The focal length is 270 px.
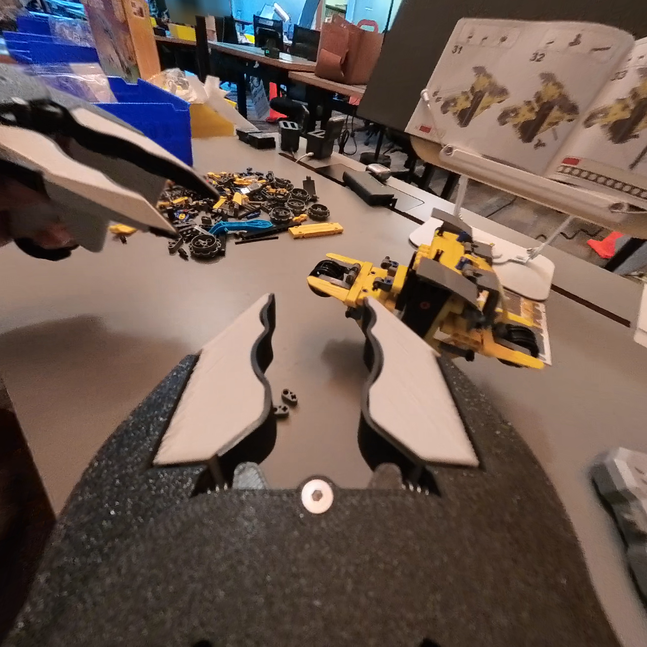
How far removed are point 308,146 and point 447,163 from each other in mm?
446

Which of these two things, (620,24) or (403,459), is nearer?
(403,459)

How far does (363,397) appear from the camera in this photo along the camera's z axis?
0.247m

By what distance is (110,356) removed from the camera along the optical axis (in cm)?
23.8

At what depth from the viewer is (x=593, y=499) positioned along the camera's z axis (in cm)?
21.4

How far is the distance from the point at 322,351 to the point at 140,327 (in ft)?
0.590

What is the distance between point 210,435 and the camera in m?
0.067

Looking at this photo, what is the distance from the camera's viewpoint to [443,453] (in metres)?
0.064

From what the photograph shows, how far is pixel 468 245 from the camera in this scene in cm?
21.9

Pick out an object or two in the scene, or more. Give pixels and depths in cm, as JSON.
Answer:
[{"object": "vehicle", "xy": [437, 297], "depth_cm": 20.3}]

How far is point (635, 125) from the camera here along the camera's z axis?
0.264 metres

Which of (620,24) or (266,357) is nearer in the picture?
(266,357)

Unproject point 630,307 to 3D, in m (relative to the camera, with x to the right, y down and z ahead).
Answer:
(0.475, -0.025, 0.420)

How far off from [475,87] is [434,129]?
0.187ft

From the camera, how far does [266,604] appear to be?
0.040 metres

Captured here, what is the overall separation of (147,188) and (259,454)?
242 millimetres

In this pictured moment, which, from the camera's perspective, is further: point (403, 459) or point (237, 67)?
point (237, 67)

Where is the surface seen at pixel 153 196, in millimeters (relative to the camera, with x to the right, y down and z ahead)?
(-141, -106, 225)
